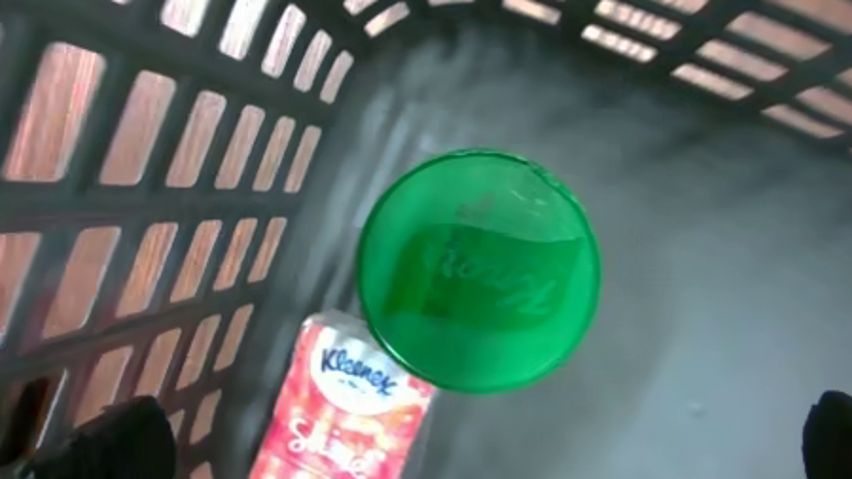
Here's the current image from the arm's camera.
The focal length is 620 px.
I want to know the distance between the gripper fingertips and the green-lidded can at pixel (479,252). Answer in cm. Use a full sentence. Distance from the claw tips to the green-lidded can at pixel (479,252) is estimated at 7.1 cm.
